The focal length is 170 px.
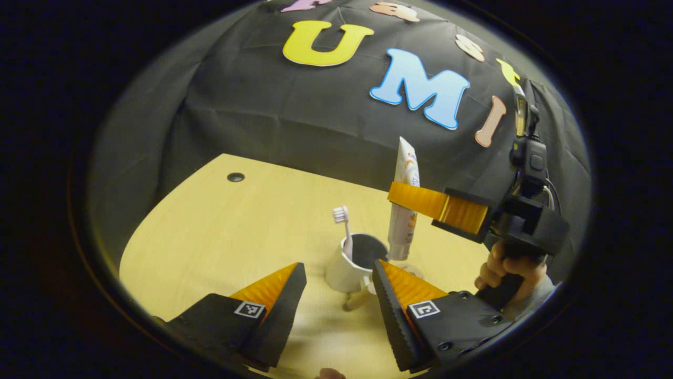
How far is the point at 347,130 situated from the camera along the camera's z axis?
22.97 inches

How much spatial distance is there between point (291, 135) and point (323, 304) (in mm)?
615

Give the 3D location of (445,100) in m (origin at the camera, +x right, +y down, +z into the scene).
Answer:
(0.446, -0.427, 0.476)

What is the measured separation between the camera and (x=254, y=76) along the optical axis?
457mm

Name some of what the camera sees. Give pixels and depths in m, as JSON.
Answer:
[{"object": "toothbrush", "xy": [348, 246], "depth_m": 0.229}, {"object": "toothpaste", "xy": [403, 228], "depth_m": 0.163}]

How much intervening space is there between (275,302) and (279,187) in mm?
444

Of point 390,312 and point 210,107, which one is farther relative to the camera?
point 210,107

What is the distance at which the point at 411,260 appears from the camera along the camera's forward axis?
1.185 ft

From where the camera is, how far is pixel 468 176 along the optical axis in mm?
653

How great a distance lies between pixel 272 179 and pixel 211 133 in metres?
0.477

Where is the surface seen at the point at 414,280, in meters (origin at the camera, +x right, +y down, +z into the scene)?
(0.058, 0.074, 0.098)

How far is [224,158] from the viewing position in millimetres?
545

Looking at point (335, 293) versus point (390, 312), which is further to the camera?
point (335, 293)

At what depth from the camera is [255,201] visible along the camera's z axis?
0.396 m

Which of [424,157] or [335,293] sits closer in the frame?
[335,293]

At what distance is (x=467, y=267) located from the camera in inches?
14.18

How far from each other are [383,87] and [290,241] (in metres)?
0.633

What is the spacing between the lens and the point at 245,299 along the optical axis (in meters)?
0.073
